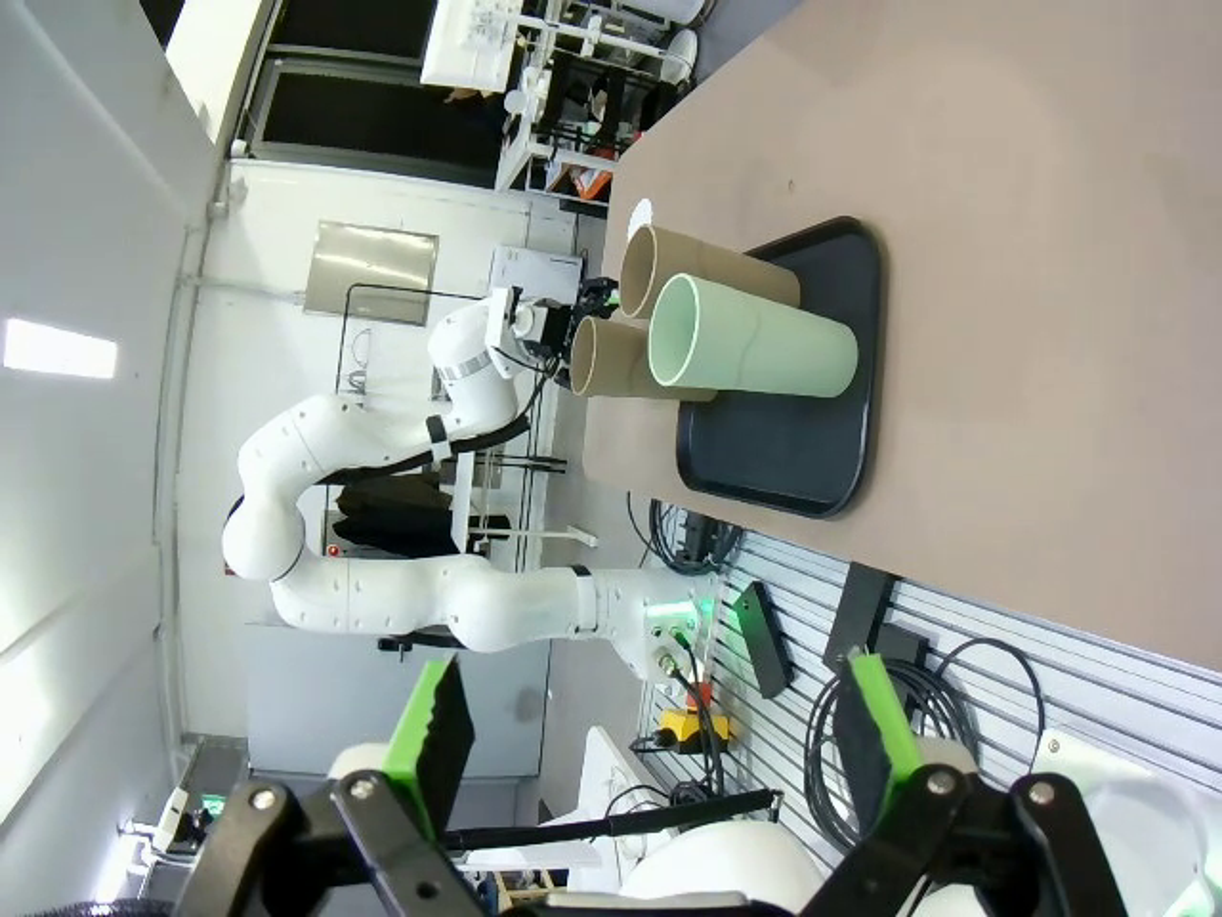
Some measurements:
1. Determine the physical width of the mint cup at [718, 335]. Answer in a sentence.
The mint cup at [718, 335] has a width of 7.2 centimeters.
